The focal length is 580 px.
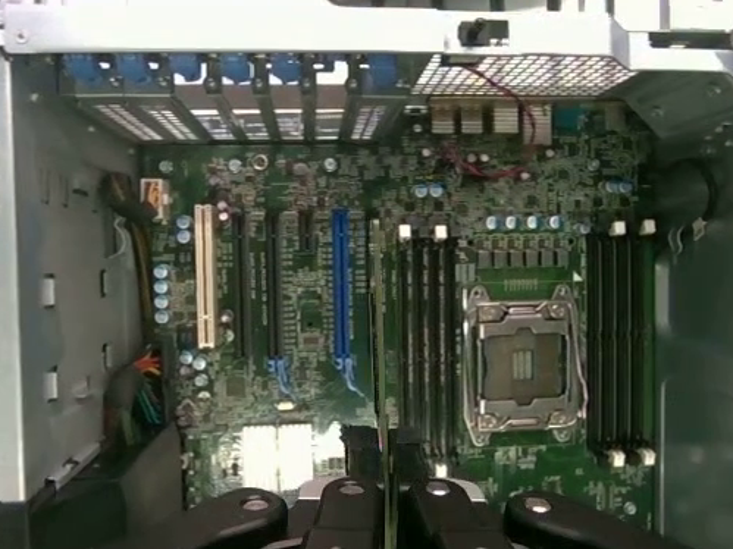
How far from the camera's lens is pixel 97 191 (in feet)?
0.948

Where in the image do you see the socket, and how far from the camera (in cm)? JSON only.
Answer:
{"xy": [522, 358], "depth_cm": 37.5}

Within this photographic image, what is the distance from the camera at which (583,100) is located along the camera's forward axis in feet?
1.131

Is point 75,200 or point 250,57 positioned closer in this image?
point 250,57

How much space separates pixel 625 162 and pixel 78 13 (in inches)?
12.85

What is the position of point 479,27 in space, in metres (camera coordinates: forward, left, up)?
(0.216, -0.042, 0.093)

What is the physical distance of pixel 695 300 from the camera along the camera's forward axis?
35.2 cm

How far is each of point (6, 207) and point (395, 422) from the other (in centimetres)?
25.1

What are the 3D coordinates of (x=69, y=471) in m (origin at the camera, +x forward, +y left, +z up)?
(0.242, 0.126, -0.084)

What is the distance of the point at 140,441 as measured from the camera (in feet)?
0.967

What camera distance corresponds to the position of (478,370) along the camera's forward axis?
0.372 m

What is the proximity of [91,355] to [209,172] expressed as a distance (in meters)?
0.134

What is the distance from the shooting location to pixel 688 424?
0.359m

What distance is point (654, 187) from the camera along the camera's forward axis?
381 mm

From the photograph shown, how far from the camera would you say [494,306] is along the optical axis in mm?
371

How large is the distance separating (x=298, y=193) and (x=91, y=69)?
150 millimetres

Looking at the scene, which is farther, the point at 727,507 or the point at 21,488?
the point at 727,507

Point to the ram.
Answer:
(382, 339)

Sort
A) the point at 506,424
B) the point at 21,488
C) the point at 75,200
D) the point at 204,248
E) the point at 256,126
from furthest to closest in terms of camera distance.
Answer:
the point at 506,424 > the point at 204,248 > the point at 256,126 > the point at 75,200 > the point at 21,488
